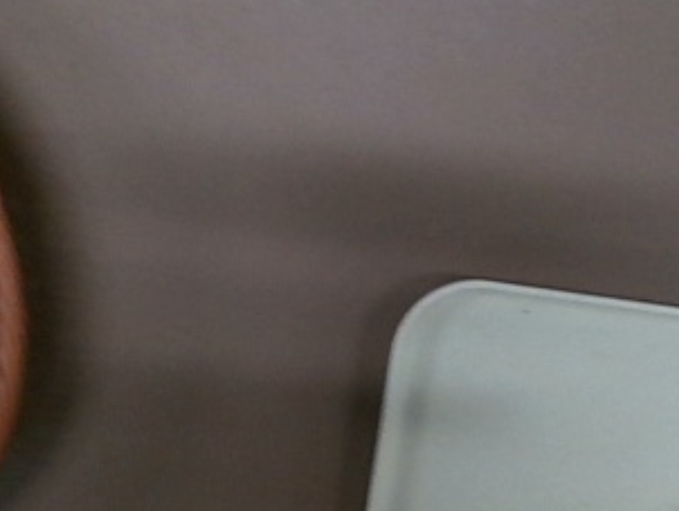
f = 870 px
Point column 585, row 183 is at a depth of 35.1 cm.
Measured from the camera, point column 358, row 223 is 36.0 cm away.
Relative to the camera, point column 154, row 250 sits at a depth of 36.6 cm.
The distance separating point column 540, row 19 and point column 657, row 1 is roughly 4.3 cm.
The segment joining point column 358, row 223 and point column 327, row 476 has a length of 11.6 cm.
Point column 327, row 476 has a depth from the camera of 38.8 cm.
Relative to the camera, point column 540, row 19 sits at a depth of 33.8 cm.
